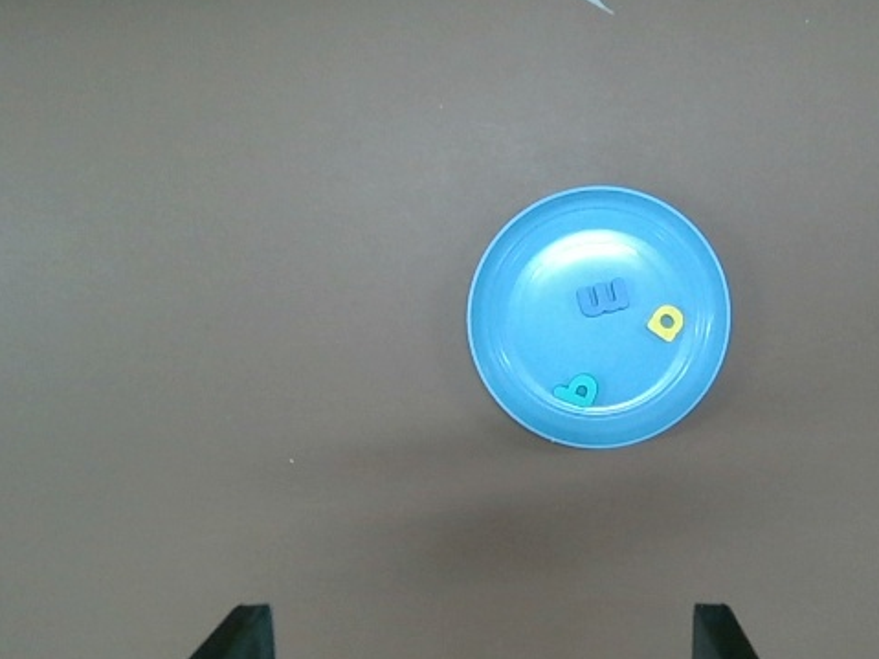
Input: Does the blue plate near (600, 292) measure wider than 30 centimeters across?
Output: no
